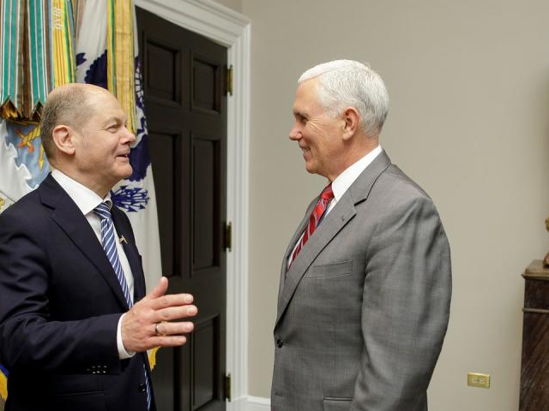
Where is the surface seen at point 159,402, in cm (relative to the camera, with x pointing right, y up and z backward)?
(-52, -89, -307)

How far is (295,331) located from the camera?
152cm

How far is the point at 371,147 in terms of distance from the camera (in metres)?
1.56

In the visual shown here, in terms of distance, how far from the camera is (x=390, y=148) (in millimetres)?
3476

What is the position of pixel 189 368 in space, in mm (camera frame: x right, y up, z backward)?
(-418, -799, -3343)

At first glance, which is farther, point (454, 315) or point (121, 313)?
point (454, 315)

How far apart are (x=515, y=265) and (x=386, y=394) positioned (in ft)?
6.98

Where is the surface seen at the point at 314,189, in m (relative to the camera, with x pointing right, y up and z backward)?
(0.21, 0.08, -3.64)

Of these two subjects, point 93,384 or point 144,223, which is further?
point 144,223

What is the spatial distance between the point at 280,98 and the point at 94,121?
7.40 ft

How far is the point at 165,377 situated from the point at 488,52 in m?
2.14

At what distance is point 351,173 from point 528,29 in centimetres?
206

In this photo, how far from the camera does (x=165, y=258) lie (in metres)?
3.15

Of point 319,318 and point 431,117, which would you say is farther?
point 431,117

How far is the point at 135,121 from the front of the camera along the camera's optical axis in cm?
233

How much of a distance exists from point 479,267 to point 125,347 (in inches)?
96.1

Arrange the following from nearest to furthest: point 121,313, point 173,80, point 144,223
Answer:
point 121,313, point 144,223, point 173,80

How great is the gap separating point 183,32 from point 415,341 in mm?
2258

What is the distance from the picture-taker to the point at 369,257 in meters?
1.41

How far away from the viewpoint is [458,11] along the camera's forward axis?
3328 mm

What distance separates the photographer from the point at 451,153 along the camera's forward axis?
3370 millimetres

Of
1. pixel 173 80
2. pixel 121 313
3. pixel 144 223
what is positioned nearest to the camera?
pixel 121 313

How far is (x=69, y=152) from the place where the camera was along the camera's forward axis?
4.92 feet
